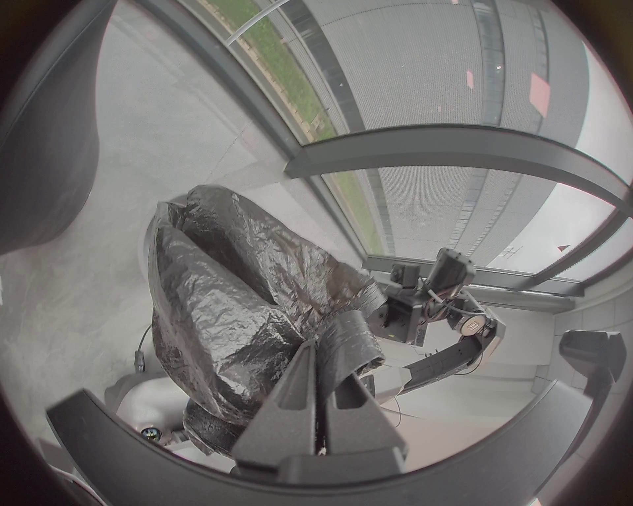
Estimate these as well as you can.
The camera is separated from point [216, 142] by 44.8 cm.
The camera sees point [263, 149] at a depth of 61.0 cm.
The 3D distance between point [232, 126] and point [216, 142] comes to 9.5 cm.
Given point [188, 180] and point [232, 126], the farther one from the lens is point [232, 126].
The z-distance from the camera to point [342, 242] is 132.7 cm.
